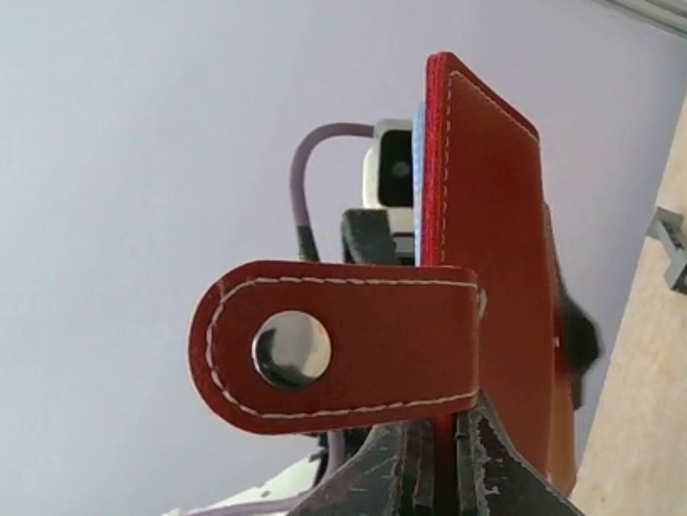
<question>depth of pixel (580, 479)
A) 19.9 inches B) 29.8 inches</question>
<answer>B</answer>
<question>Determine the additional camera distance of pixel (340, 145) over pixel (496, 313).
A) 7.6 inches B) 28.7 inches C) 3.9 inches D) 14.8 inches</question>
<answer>B</answer>
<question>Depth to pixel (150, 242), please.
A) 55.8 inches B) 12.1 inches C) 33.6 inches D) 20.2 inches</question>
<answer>C</answer>
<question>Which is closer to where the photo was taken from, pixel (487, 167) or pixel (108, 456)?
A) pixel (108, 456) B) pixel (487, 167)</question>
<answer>B</answer>
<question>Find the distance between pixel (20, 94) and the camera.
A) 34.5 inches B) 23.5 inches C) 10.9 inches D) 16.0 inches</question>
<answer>A</answer>
